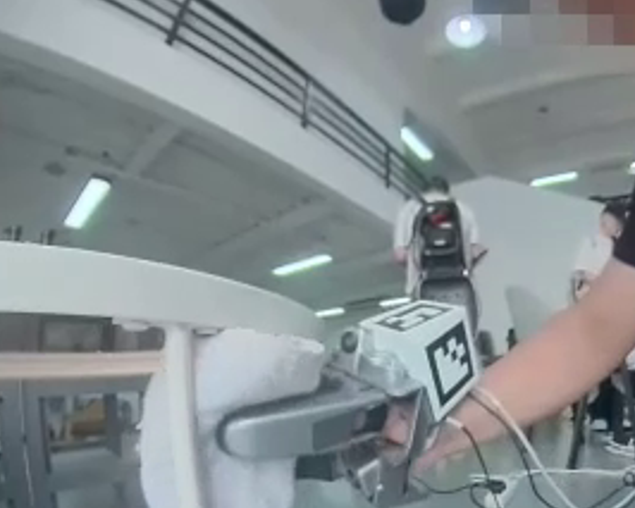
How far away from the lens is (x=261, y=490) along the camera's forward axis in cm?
18.4

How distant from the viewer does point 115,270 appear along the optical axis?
0.153m

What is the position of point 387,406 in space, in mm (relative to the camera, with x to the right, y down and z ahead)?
(47, 107, 237)

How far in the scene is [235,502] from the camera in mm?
179

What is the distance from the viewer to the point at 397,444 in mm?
241

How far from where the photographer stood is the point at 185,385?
17.4 cm

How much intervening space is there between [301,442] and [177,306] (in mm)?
99

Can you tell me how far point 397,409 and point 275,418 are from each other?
0.106 m

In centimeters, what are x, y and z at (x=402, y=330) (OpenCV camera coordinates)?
(6.2, 5.6, 26.4)

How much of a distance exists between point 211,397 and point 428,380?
153 mm

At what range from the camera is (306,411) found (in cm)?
19.7

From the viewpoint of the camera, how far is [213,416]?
0.608 ft

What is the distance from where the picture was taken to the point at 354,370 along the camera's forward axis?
266 millimetres

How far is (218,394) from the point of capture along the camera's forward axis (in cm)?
18.7

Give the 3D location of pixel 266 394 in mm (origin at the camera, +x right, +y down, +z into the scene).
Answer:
(-32, 77, 198)
